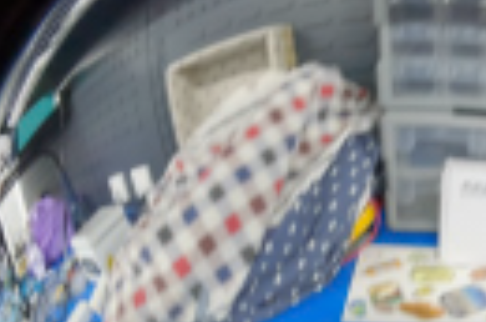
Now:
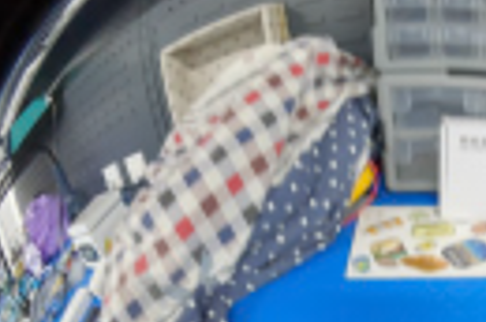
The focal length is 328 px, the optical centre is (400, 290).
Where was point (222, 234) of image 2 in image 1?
[219, 273]
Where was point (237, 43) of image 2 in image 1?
[244, 63]
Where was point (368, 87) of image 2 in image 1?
[371, 124]
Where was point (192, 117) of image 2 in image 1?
[195, 143]
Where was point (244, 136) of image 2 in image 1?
[244, 175]
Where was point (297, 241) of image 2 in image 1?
[294, 282]
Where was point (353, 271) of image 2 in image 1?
[349, 315]
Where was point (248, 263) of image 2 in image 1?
[245, 302]
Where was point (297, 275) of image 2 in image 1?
[293, 315]
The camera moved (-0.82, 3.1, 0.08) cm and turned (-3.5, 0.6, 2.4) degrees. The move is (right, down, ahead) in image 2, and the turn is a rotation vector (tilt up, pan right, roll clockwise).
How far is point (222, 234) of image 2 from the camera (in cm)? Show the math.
Match in image 1: (219, 273)
Lens distortion: too large to triangulate
Depth ≈ 31.2 cm
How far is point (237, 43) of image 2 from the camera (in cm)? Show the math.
Match in image 1: (244, 63)
Lens distortion: too large to triangulate
Depth ≈ 41.1 cm
